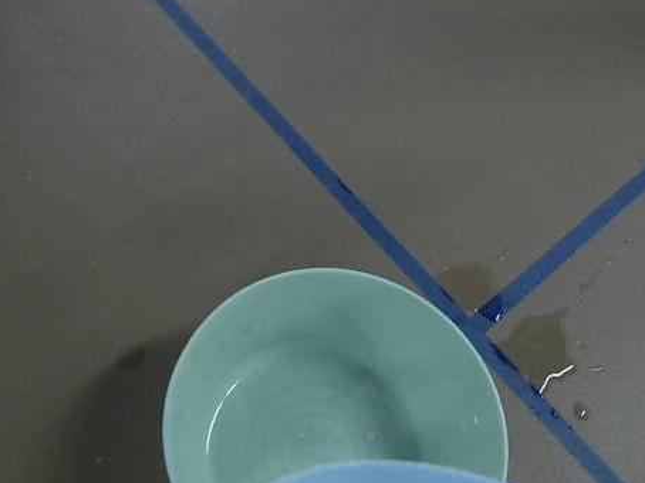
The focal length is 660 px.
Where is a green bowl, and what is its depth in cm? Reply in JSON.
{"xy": [320, 367], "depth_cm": 27.4}
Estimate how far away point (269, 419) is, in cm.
26.2
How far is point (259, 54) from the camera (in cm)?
35.6
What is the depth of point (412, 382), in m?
0.269
